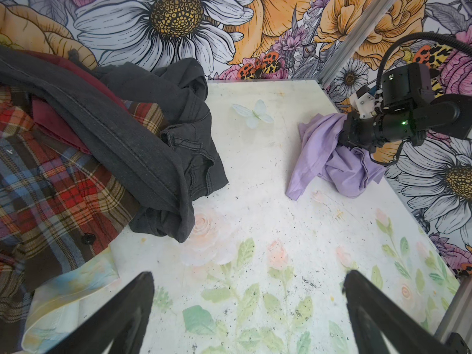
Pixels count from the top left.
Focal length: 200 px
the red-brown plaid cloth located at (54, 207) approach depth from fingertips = 0.111 m
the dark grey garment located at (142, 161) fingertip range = 0.197 m
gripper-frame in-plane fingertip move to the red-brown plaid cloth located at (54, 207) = left: 0.203 m; down: 0.038 m
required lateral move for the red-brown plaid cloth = left
